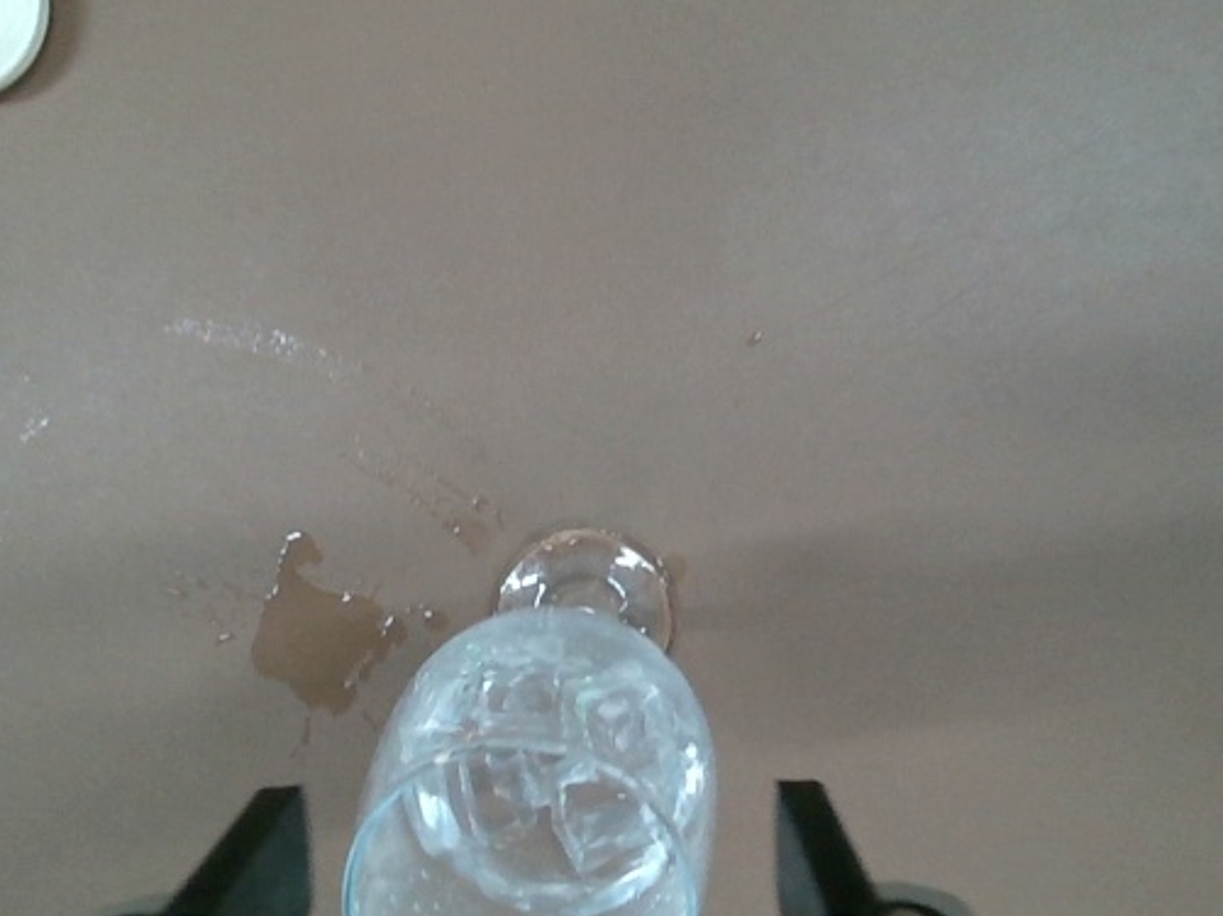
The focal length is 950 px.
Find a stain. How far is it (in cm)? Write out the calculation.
Position in the image: (318, 646)
Endpoints: (271, 594), (366, 674)
Span in the image = √((366 − 271)² + (674 − 594)²) = 124 px
True span ≈ 4.8 cm
Distance from the camera = focal length × true span / span in the image = 950 × 4.8 / 124 = 36.8 cm
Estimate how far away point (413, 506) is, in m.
0.358
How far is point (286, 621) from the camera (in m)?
0.365
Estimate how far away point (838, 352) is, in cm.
34.6
